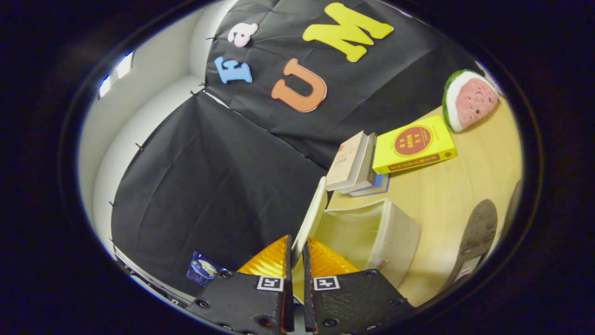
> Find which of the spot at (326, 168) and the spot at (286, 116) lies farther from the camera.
spot at (326, 168)
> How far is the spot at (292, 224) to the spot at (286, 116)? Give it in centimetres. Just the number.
88.3
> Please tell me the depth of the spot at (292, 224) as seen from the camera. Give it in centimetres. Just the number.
104.0
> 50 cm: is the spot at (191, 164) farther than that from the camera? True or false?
True.
